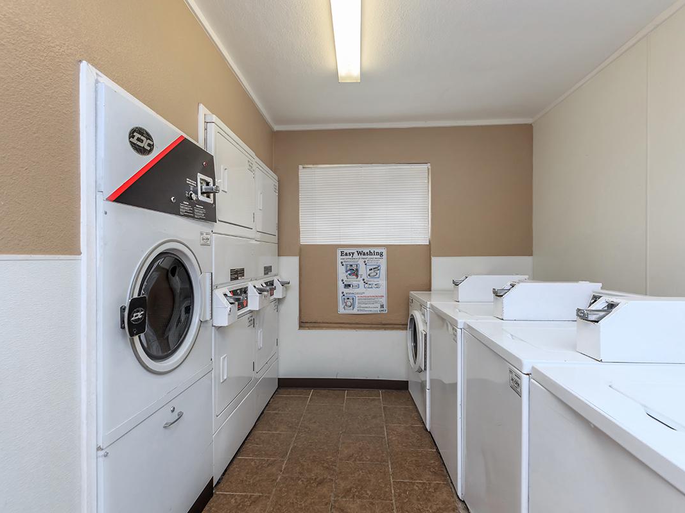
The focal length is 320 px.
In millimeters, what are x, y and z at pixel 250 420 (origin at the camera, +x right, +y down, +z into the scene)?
(-681, 1207, 2335)

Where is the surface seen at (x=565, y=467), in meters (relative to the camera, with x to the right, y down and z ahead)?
(0.60, 0.57, 0.86)

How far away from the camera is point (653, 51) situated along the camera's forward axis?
1826 millimetres

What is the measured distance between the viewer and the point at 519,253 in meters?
3.20

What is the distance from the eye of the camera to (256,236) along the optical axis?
2491 mm

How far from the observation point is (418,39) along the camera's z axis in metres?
1.97

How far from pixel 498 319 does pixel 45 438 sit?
72.1 inches

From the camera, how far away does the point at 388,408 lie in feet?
9.03

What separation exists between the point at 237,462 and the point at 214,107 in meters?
2.23

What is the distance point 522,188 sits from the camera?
3.20 metres

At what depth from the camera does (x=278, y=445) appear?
2209mm

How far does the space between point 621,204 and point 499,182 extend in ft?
3.98

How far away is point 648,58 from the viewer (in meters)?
1.86

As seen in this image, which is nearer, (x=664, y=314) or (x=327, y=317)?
(x=664, y=314)

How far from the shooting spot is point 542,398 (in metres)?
0.95

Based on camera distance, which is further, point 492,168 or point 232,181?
point 492,168

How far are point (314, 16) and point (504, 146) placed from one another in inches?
90.3

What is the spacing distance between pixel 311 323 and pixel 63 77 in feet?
8.86

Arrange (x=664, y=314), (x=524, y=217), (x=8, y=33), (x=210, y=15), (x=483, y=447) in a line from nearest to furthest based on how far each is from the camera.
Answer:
(x=8, y=33), (x=664, y=314), (x=483, y=447), (x=210, y=15), (x=524, y=217)

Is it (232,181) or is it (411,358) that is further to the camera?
(411,358)

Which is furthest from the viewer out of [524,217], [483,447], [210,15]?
[524,217]

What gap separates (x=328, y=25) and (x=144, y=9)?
38.7 inches

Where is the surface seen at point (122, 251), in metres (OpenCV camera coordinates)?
(-0.76, -0.02, 1.10)
